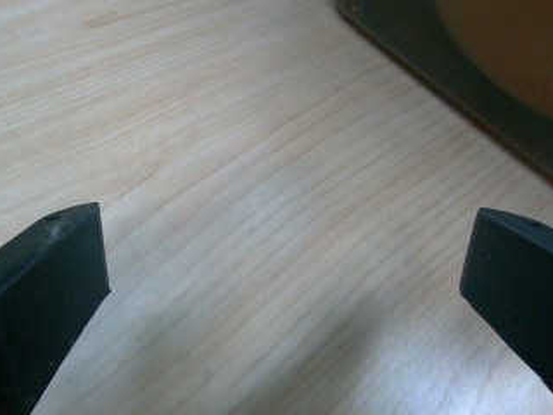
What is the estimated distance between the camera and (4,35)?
16.6cm

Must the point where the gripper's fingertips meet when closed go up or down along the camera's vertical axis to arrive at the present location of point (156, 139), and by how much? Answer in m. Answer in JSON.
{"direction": "up", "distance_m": 0.035}

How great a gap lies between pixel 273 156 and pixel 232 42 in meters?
0.069

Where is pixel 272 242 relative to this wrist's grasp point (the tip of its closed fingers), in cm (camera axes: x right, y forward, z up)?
(-0.3, 1.9, -0.5)

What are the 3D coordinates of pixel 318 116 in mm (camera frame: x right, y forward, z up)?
(18, 164, 39)

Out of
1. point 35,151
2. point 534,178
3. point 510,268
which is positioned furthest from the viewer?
point 534,178

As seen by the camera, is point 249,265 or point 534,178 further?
point 534,178

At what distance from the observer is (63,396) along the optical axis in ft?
0.336

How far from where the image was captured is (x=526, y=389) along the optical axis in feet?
0.394

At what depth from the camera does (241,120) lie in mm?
158

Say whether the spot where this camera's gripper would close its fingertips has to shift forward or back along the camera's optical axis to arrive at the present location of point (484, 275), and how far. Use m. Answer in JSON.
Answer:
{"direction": "back", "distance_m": 0.027}

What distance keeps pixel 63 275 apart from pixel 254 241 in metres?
0.070

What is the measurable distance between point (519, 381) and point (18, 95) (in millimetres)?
212

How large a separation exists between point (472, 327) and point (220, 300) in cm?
8.3

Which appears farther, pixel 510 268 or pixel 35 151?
pixel 35 151

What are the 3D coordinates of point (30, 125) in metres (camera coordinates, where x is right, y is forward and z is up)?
(-0.100, 0.144, 0.033)

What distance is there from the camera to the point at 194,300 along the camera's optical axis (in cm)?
12.0

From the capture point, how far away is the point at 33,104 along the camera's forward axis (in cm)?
14.9

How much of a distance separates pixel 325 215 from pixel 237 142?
0.046 m

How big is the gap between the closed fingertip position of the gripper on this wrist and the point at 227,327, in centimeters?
3.5

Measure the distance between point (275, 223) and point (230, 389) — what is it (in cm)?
5.6

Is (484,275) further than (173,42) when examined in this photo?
No

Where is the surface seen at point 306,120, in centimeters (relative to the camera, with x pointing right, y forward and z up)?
(1.3, 16.2, 3.7)

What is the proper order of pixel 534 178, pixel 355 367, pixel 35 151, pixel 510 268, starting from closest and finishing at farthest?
pixel 510 268, pixel 355 367, pixel 35 151, pixel 534 178

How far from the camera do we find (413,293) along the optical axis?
0.429 ft

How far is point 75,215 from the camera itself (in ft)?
0.254

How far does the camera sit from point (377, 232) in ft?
0.460
